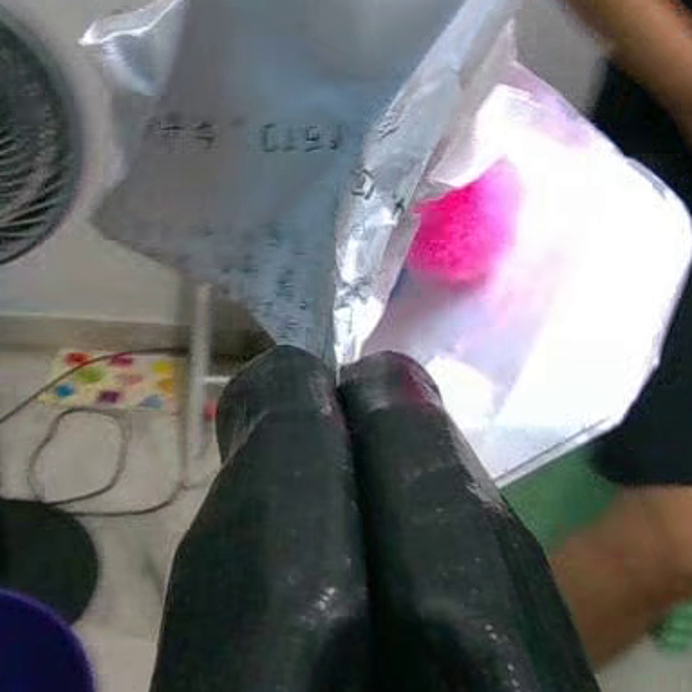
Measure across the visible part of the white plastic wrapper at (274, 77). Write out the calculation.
Real span ≈ 5.1 cm
Edges: (137, 11), (433, 154)
Span in pixels = sqrt((433 - 137)^2 + (154 - 11)^2) = 329 px
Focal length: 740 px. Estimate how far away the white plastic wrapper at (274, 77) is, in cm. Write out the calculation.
Depth = focal length * real span / span in pixels = 740 * 5.1 / 329 = 11.5 cm
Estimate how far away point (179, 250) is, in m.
0.142
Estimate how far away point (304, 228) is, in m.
0.130
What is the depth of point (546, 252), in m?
0.132
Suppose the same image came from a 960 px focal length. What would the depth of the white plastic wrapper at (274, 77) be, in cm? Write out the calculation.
Depth = focal length * real span / span in pixels = 960 * 5.1 / 329 = 14.9 cm
